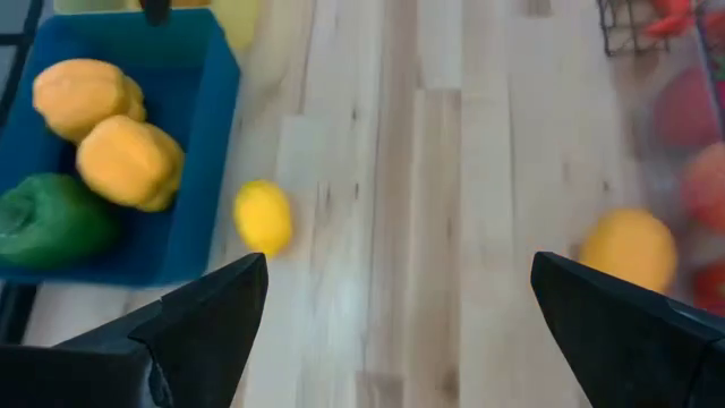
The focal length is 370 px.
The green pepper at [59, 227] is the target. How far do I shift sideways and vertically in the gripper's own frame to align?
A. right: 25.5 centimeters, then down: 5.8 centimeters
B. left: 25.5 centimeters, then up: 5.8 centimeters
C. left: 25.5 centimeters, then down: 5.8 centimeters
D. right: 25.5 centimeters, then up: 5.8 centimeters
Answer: C.
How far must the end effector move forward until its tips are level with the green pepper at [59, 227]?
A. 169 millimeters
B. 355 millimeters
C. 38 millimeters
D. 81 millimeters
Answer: A.
